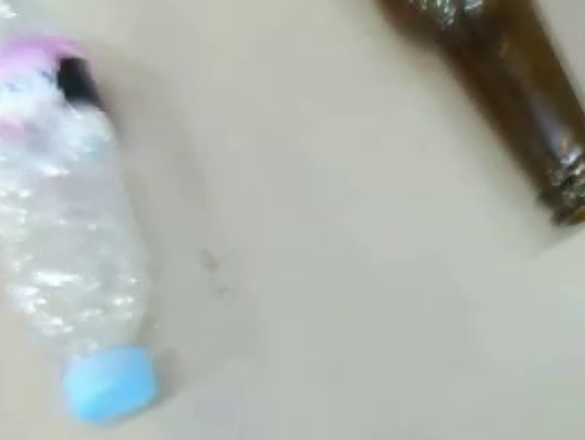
Q: Is the point at (474,349) nearer to the point the photo was taken from than the point at (168,199)? Reply YES or NO.
A: YES.
Q: Does the point at (70,432) fall at a range of less than 20cm from the camera? Reply YES or NO.
A: NO.
Q: What's the distance to the point at (423,85) from the camera position?
A: Its depth is about 28.1cm.
Q: What's the depth to the point at (338,3)?
A: Roughly 30.0cm.
Q: The point at (280,307) is how far from the camera?
A: About 28.3cm.
